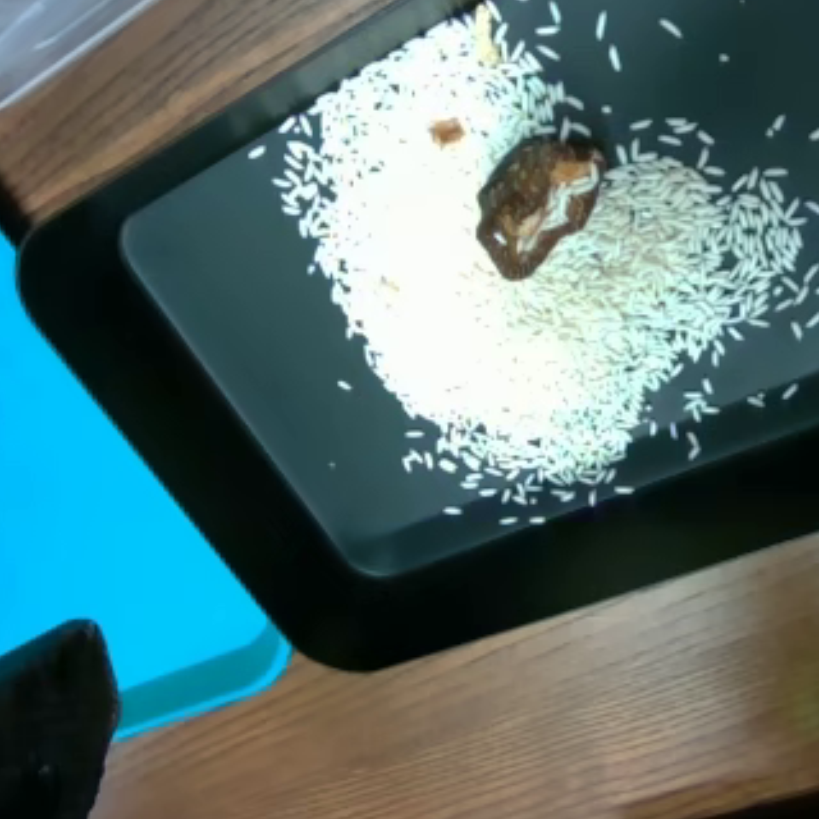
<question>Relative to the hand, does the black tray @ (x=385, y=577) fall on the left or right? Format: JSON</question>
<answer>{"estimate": "left"}</answer>
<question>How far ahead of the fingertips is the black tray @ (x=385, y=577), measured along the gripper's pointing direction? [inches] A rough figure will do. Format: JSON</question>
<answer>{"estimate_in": 8}</answer>
